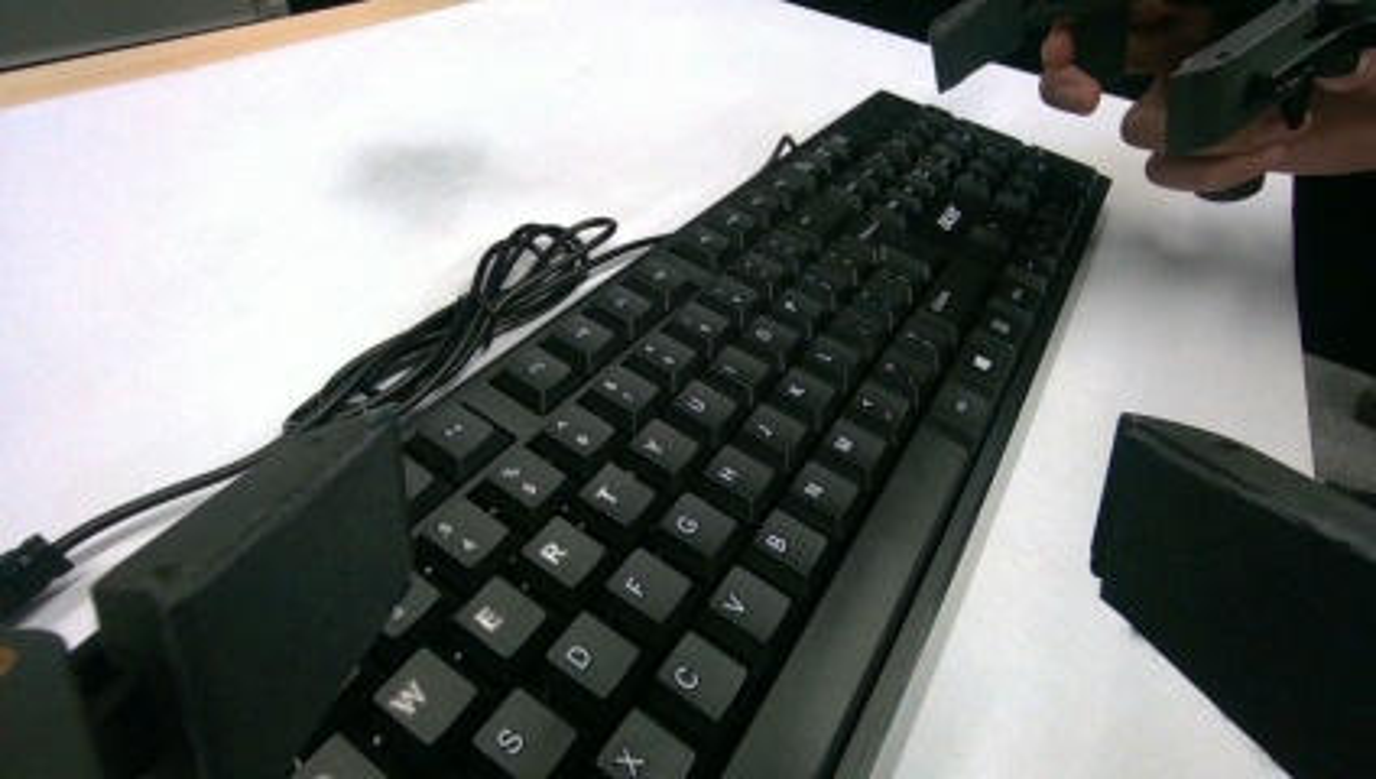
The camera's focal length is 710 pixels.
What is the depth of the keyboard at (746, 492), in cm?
17.5
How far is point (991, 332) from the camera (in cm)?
23.0
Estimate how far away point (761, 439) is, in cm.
17.9
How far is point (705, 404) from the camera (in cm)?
18.5
